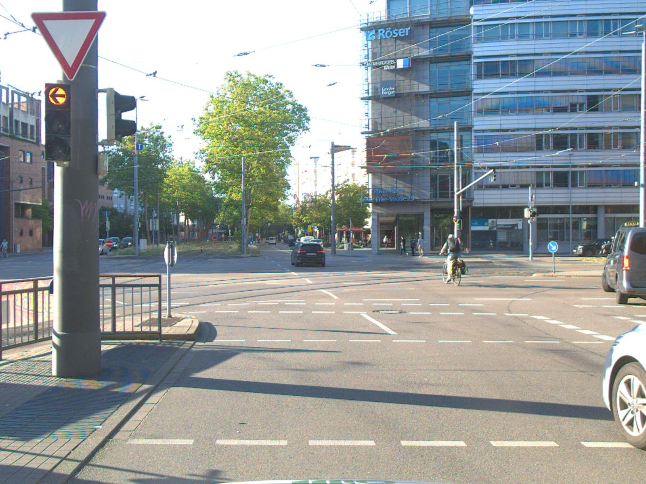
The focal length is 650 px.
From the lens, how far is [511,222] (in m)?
62.4

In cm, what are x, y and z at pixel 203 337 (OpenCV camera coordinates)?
(-192, 146, 1041)

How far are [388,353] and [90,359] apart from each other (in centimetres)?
387

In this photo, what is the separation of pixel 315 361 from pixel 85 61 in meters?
4.38

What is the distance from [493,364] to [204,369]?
3.62 m

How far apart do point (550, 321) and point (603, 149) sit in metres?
52.1

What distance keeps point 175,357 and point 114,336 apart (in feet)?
6.05

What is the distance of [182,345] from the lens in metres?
9.46

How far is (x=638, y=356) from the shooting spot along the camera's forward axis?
508cm

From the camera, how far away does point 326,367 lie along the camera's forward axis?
26.1 ft

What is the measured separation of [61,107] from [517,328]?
849 centimetres

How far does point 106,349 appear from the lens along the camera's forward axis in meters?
9.06

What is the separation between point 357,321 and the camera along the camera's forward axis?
1246 cm

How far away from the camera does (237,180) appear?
6741 cm

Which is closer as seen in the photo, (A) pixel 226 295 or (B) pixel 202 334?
(B) pixel 202 334

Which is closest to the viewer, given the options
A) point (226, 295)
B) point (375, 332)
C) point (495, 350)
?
point (495, 350)

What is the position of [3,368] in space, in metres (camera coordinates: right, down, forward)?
(-3.71, 1.40, 7.52)

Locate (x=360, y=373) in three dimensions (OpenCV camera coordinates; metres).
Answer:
(0.45, 1.48, 7.71)

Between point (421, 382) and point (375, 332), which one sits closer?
point (421, 382)

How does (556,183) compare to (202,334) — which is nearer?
(202,334)

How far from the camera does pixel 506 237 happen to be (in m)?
62.5

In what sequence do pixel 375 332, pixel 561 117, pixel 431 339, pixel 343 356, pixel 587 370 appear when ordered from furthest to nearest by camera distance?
pixel 561 117, pixel 375 332, pixel 431 339, pixel 343 356, pixel 587 370

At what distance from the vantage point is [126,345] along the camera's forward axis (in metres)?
9.48
